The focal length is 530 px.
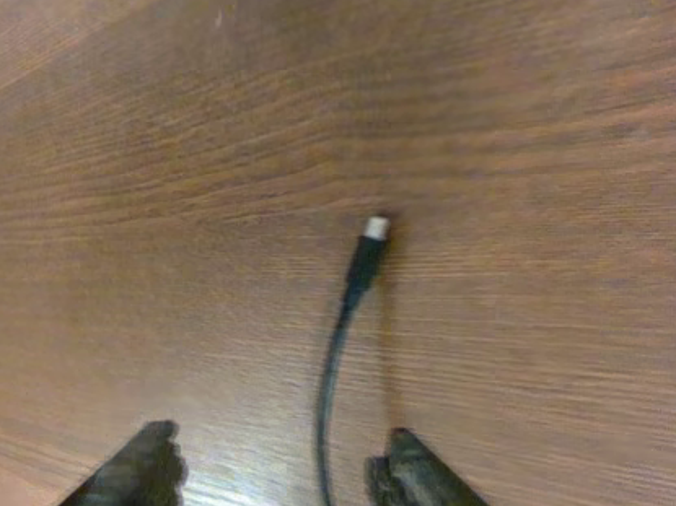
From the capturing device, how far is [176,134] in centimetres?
24.2

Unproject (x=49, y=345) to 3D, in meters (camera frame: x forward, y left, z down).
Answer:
(0.329, 0.190, 0.061)

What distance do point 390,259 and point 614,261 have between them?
68 millimetres

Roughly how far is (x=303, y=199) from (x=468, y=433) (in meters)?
0.102

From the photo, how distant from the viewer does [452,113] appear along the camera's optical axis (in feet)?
0.564

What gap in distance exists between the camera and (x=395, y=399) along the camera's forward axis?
0.194 meters

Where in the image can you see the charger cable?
(328, 396)

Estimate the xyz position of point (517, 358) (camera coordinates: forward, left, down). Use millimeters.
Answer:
(169, -55, 33)

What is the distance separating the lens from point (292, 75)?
0.204m

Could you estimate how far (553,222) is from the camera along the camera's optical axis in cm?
16.0

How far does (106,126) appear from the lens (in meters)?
0.271

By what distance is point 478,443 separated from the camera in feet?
0.585

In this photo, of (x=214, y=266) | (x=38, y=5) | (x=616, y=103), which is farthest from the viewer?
(x=38, y=5)

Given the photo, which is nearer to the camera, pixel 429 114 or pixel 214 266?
pixel 429 114

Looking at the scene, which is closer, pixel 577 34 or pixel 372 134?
pixel 577 34

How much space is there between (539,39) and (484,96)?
21 mm

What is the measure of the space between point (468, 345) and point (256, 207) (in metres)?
0.100

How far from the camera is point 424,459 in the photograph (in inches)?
3.10
